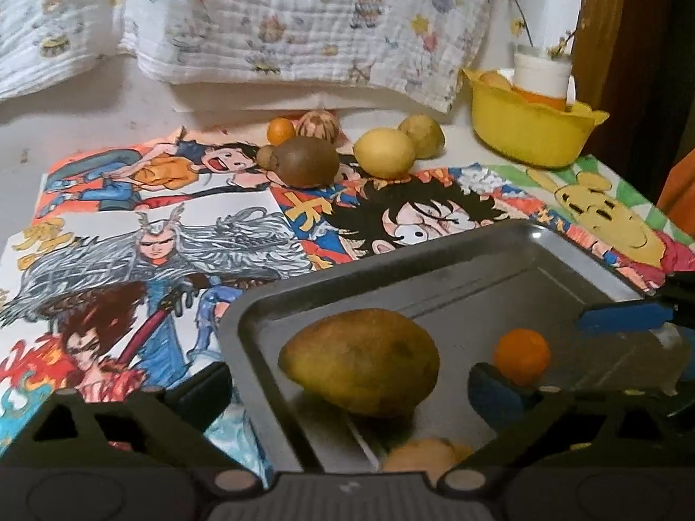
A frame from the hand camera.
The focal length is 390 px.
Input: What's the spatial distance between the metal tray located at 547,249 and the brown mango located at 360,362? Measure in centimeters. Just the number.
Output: 25.1
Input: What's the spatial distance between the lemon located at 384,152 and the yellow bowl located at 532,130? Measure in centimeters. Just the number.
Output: 21.6
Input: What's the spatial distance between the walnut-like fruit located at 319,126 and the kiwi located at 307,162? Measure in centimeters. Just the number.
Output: 10.4
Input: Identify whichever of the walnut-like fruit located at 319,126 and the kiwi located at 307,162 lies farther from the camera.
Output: walnut-like fruit
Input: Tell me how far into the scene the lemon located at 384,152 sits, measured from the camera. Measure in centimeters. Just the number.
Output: 37.8
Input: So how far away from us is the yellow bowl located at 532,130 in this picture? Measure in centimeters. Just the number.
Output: 43.9
